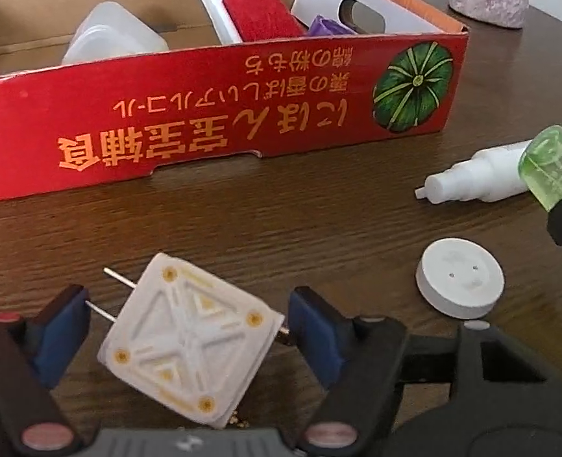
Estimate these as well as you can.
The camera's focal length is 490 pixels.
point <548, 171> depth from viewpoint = 7.5 in.
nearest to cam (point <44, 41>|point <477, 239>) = Point <477, 239>.
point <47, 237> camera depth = 8.2 in.
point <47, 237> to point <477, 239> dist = 8.3 in.
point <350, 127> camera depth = 10.8 in.
